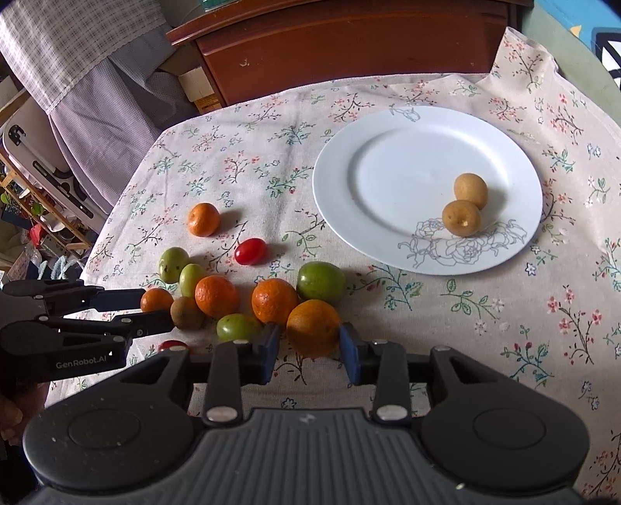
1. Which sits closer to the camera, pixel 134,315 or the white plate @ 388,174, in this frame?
pixel 134,315
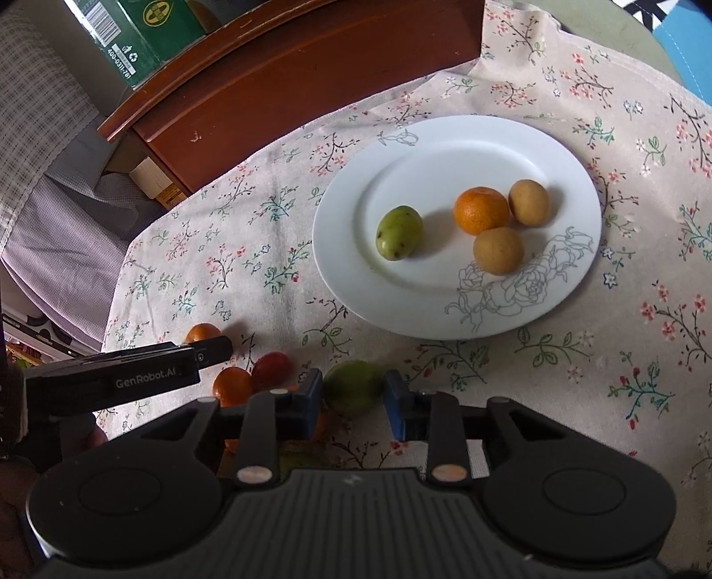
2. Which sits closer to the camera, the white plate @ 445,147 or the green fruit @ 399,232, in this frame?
green fruit
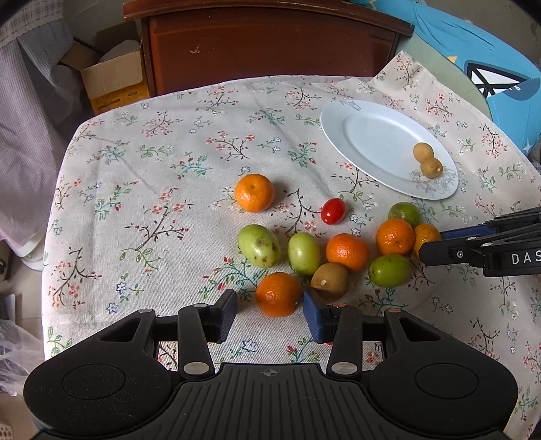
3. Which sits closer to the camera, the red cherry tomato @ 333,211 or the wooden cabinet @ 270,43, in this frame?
red cherry tomato
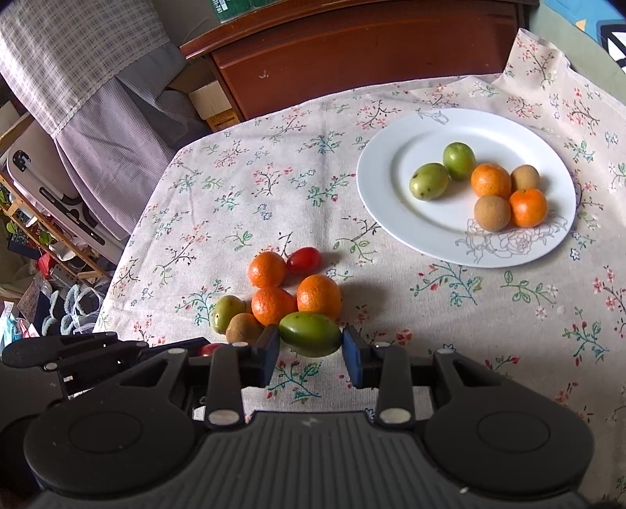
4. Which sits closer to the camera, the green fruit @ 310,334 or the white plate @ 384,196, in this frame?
green fruit
